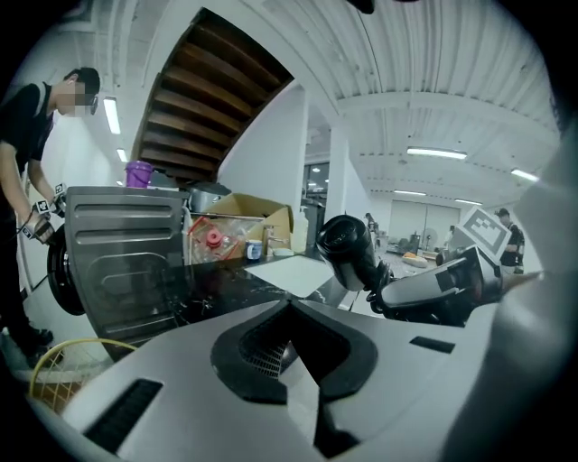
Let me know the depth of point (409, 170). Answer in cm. 276.5 cm.
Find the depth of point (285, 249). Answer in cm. 81.9 cm.
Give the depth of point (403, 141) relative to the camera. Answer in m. 1.876 m.
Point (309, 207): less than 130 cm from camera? No.
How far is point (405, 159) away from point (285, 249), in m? 3.684 m.
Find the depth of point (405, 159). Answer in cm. 239.4 cm.
